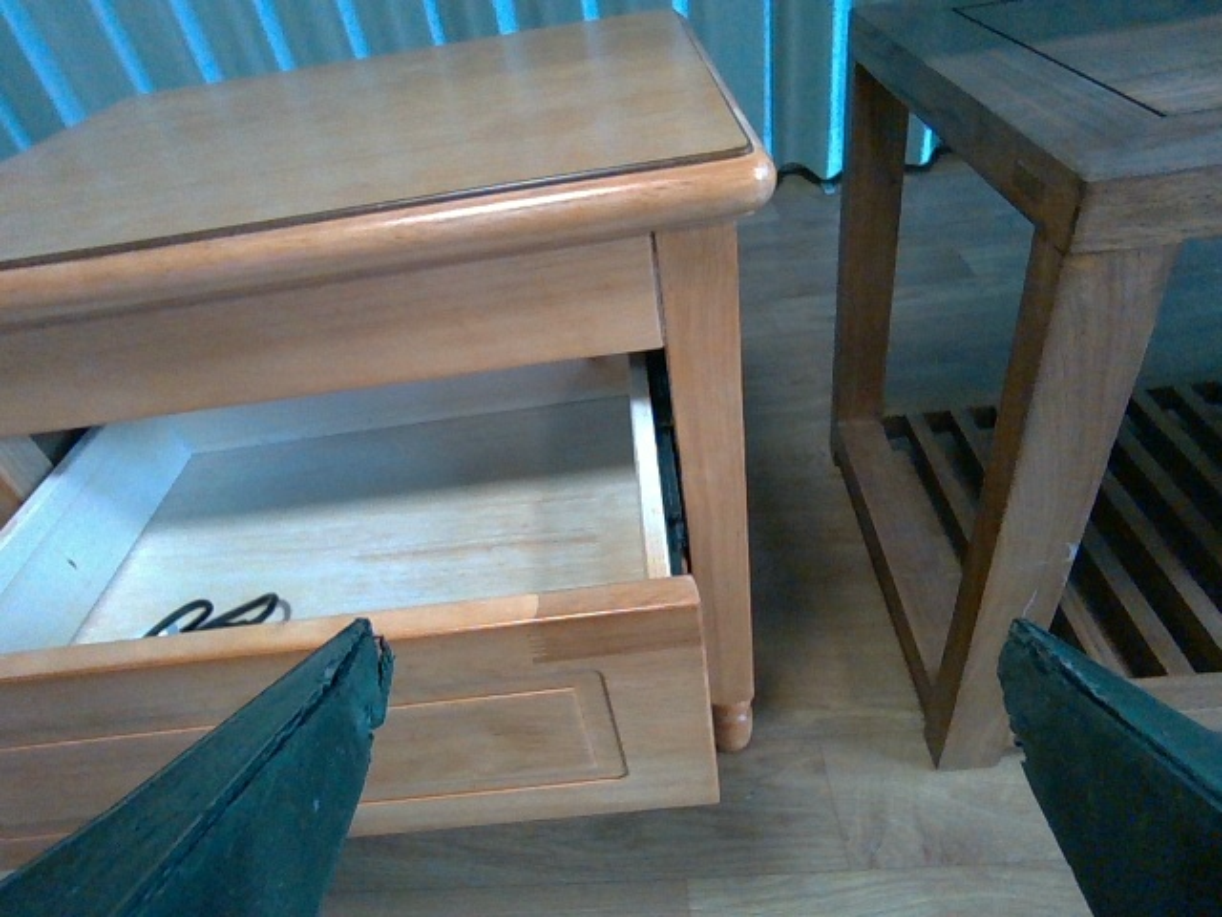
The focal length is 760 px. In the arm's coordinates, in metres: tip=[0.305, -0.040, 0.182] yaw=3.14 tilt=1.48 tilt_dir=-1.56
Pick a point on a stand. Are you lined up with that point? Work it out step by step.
Stand: at (1070, 285)
Where the gripper would land, going straight down: below the picture
Error right in the picture ≈ 0.184 m
Error up in the picture ≈ 0.249 m
Picture right, in the arm's axes = (cos(yaw), sin(yaw)) = (cos(3.14), sin(3.14)) = (-1.000, 0.002)
Picture up, in the arm's axes = (-sin(yaw), cos(yaw)) = (-0.002, -1.000)
Move = error right × picture right + error up × picture up = 0.184 × (-1.000, 0.002) + 0.249 × (-0.002, -1.000) = (-0.184, -0.249) m
Goal = tip + move = (0.305, -0.040) + (-0.184, -0.249) = (0.121, -0.289) m
Distance to move = √((-0.184)² + (-0.249)²) = 0.310 m
Lined up (within 0.02 m)? 0.310 ≥ 0.02, so no
